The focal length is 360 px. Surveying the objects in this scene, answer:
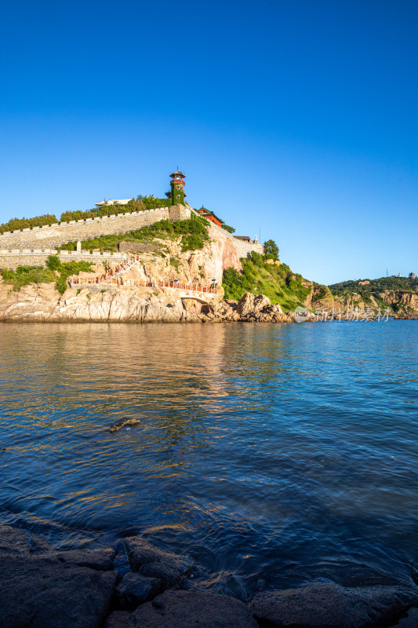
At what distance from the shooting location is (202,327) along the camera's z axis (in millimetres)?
49969

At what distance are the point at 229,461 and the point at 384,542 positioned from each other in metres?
3.25

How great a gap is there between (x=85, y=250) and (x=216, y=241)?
95.0 ft

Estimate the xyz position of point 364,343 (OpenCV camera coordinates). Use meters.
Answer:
(15.88, 3.01, 36.62)

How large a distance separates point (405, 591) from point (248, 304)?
6410cm

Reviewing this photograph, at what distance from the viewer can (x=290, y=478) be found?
272 inches

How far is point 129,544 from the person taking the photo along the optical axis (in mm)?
4664

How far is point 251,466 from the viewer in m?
7.39

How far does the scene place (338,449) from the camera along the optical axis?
333 inches

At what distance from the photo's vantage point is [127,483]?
6590 mm

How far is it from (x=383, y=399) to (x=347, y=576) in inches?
396

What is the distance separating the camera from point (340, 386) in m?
15.5

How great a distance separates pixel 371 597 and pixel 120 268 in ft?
184

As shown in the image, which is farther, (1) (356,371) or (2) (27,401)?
(1) (356,371)

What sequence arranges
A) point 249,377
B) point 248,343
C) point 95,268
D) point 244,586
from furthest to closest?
point 95,268, point 248,343, point 249,377, point 244,586

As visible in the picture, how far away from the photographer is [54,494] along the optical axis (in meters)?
6.18

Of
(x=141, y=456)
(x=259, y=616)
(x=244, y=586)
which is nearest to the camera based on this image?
(x=259, y=616)

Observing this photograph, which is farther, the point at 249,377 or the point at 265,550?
the point at 249,377

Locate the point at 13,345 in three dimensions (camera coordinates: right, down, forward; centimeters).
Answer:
(-1356, 221, 2488)

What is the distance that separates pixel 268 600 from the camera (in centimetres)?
374

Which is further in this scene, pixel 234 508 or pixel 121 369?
pixel 121 369

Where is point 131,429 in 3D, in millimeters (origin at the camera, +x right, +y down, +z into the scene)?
(-2032, 3028, 9375)

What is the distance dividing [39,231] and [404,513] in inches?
2640
